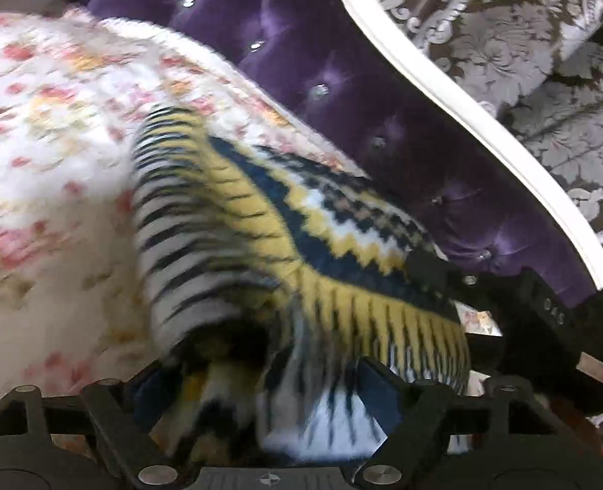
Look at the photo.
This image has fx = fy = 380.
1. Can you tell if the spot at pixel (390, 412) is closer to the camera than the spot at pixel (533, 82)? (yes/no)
Yes
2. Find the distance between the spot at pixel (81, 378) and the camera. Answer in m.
Approx. 0.114 m
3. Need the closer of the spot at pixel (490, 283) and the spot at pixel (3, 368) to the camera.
The spot at pixel (3, 368)
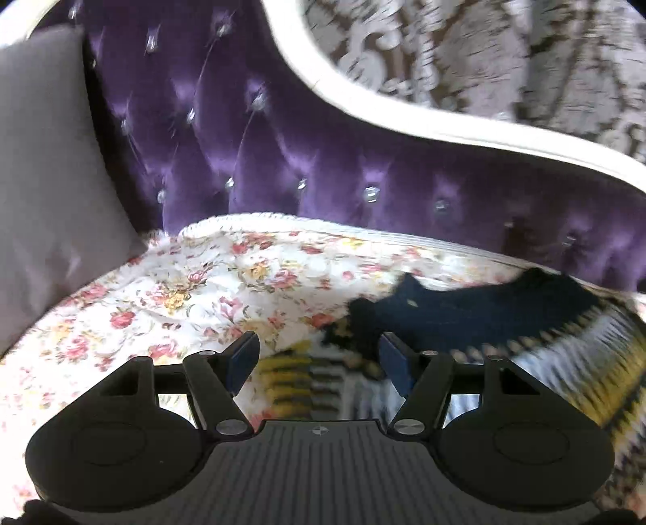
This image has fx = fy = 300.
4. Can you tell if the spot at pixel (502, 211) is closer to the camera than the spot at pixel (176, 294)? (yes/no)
No
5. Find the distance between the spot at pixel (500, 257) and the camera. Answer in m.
Approx. 0.323 m
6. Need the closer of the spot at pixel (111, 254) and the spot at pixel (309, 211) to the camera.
The spot at pixel (111, 254)
